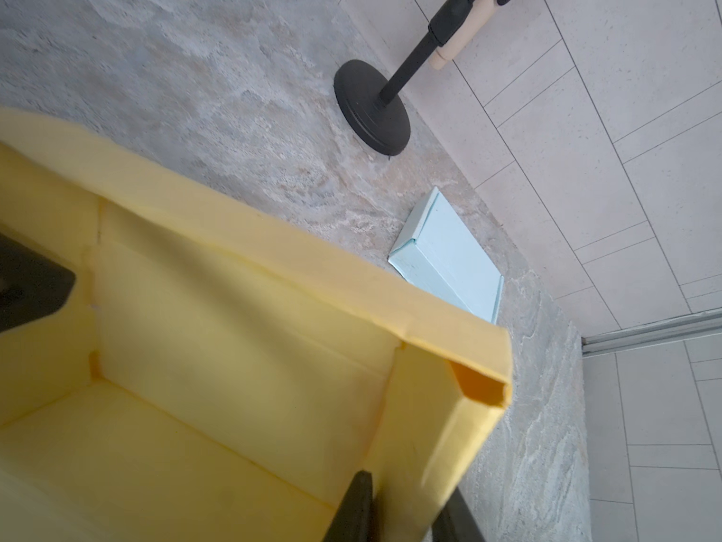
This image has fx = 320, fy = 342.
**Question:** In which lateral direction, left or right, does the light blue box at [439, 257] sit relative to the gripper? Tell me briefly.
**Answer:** From what I can see, right.

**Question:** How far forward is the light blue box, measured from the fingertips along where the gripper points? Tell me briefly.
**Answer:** 28.1 cm in the pointing direction.

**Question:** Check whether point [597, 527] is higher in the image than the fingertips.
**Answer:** No.

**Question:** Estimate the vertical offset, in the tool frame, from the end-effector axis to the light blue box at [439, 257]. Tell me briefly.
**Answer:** Move 2.9 cm down.

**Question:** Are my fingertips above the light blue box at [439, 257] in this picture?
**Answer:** No.

